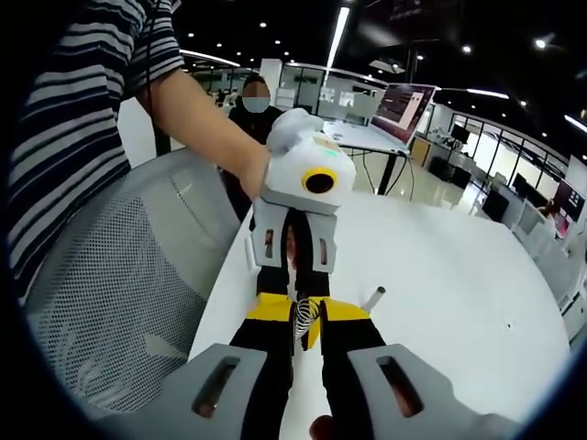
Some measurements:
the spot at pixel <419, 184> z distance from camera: 314 cm
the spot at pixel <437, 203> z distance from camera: 264 cm
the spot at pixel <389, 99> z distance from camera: 63 cm
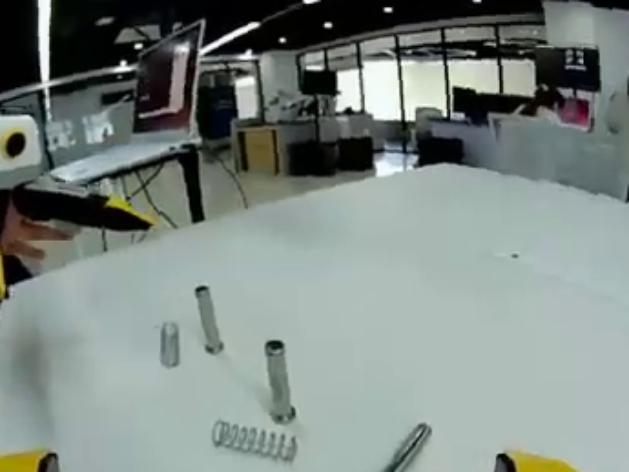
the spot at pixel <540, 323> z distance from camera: 31 cm
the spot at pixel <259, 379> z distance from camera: 26 cm
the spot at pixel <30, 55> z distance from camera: 369 cm
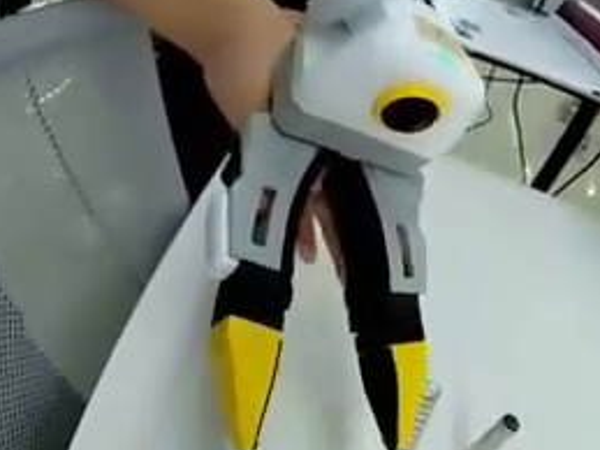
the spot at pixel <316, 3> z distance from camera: 18 cm
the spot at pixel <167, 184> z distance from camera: 36 cm
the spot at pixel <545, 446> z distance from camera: 27 cm
